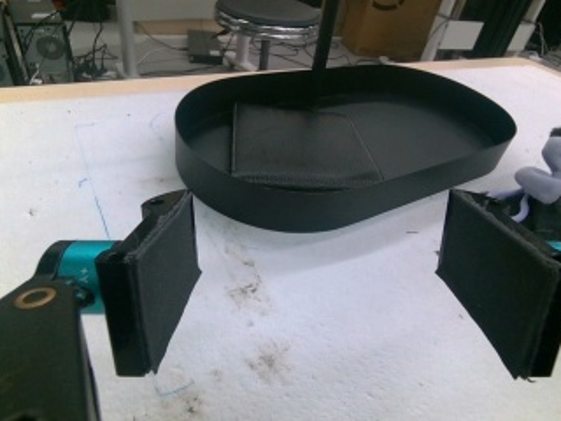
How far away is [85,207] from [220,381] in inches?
5.07

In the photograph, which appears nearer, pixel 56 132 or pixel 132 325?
pixel 132 325

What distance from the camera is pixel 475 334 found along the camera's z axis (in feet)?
0.614

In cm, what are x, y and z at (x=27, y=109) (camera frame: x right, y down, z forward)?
(-19.0, -7.6, 28.7)

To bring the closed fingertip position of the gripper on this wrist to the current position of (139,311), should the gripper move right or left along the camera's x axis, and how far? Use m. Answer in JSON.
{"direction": "left", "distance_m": 0.038}

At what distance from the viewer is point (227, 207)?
222mm

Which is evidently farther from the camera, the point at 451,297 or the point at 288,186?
the point at 288,186

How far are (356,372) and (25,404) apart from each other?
142 millimetres

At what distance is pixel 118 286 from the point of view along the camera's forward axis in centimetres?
7.2

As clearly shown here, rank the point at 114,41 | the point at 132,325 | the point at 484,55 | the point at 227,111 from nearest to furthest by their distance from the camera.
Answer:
the point at 132,325, the point at 227,111, the point at 484,55, the point at 114,41

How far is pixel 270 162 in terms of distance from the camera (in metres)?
0.253

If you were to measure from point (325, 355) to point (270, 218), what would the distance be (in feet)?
0.266

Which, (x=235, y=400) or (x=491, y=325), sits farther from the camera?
(x=235, y=400)

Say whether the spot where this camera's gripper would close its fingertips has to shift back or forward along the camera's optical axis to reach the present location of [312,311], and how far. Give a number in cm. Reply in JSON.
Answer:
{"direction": "forward", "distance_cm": 7.1}

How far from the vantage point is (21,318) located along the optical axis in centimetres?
6.1

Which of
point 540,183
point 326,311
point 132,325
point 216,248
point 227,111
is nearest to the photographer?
point 132,325

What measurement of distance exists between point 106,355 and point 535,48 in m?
4.025

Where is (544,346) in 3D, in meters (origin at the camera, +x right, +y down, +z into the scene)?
(0.050, 0.026, 0.071)

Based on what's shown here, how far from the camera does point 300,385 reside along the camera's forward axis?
0.156 meters

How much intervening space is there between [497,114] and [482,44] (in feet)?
4.040

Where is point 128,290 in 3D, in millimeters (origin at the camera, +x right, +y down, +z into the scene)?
(-28, 15, 71)

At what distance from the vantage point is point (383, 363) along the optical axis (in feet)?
0.552

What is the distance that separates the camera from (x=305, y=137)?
0.283 metres

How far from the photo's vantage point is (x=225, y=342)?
0.166 m

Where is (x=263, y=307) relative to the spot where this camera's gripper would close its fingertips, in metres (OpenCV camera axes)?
(-0.019, 0.039, 0.069)

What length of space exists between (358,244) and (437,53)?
2370 millimetres

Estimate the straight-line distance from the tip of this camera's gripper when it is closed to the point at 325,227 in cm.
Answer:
11.5
